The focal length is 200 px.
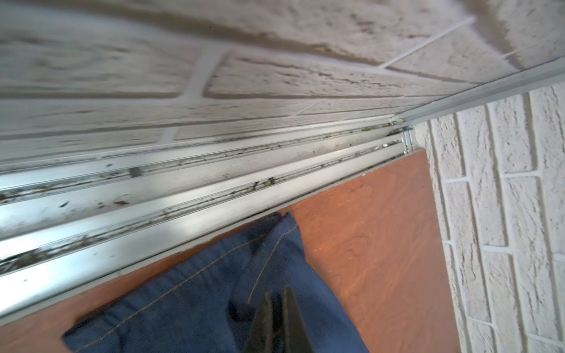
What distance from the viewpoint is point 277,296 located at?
0.088 m

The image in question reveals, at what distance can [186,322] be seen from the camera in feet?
0.439

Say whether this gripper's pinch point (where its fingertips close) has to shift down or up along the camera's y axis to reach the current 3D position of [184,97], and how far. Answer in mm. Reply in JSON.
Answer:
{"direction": "up", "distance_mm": 91}

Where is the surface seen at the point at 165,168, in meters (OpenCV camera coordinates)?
(-0.104, -0.013, 0.185)

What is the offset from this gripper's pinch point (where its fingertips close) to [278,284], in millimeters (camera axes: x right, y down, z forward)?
(2, 27, 69)

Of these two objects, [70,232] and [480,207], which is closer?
[70,232]

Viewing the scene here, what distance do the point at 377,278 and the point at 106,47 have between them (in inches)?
14.49

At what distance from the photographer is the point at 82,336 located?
0.357ft

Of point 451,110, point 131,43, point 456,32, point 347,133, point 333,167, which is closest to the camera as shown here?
point 131,43

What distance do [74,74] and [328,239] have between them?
0.244 meters

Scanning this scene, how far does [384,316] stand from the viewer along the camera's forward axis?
0.311m

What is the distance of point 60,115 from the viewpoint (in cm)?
8.6

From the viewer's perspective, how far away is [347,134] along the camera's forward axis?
0.364 metres

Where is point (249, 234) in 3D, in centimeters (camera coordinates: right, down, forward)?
(-2.5, 4.3, 17.8)

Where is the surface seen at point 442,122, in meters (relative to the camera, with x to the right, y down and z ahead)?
(0.371, -0.128, 0.445)

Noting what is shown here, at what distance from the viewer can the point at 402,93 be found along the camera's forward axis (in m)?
0.231

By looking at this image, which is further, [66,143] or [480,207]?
[480,207]

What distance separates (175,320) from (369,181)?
0.296 metres

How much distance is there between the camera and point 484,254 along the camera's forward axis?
1.437ft

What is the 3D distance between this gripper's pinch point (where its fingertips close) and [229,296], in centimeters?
7.4

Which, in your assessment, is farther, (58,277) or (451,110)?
(451,110)

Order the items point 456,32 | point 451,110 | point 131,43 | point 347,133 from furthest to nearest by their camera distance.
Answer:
point 451,110 > point 347,133 > point 456,32 > point 131,43

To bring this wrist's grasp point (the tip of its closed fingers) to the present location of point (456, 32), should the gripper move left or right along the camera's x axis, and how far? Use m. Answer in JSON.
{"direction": "right", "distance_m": 0.093}

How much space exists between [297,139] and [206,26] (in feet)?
0.775

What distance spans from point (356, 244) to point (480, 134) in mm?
371

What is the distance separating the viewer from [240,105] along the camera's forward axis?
0.428 ft

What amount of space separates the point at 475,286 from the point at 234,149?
62.3 cm
